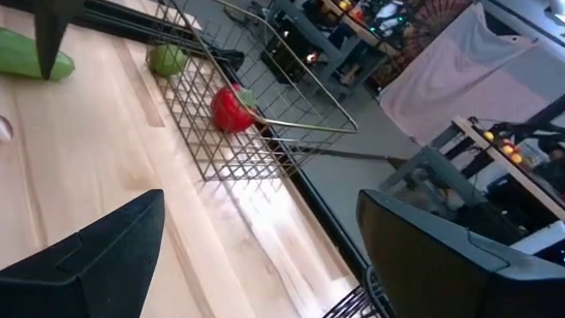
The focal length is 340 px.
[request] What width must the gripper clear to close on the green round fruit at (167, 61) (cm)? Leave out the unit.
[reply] 5.5
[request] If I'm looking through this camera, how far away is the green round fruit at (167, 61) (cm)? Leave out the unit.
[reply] 50.0
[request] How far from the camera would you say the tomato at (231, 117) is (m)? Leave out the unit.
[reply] 0.476
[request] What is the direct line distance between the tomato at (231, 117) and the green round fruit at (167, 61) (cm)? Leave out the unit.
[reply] 13.0
